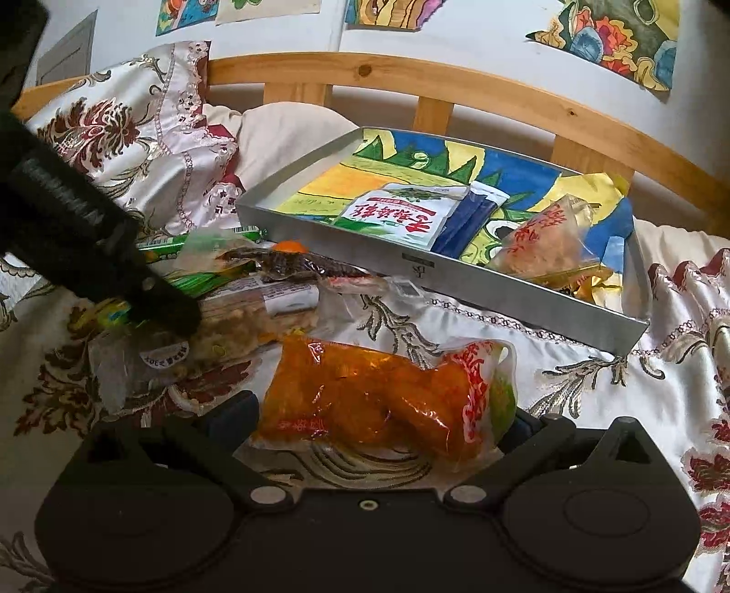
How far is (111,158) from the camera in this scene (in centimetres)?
30.5

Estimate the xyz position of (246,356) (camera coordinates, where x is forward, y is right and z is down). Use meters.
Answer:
(0.169, -0.064, 0.021)

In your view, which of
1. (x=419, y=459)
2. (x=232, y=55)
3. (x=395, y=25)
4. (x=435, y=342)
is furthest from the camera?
(x=232, y=55)

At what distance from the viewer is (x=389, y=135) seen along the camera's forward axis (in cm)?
41.4

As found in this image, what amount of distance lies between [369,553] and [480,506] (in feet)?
0.073

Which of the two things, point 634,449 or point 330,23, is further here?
point 330,23

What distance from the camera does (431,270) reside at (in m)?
0.224

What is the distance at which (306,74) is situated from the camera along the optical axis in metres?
0.412

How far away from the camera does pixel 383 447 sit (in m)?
0.125

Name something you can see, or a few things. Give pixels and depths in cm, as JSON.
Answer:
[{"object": "wooden headboard", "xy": [411, 78], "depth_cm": 36.9}, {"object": "wide orange snack bag", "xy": [379, 397], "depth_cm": 12.9}, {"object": "cream pillow", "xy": [283, 132], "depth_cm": 39.4}]

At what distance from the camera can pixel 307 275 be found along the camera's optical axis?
19.1cm

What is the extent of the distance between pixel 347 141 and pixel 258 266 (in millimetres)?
304

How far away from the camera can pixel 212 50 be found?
0.488 m

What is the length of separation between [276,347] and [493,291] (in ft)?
0.449

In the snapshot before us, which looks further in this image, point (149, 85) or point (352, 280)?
point (149, 85)

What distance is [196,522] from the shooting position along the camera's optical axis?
0.043m

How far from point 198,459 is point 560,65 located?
558 mm

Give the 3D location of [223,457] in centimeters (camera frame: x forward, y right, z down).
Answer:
(6.8, -3.3, 3.2)
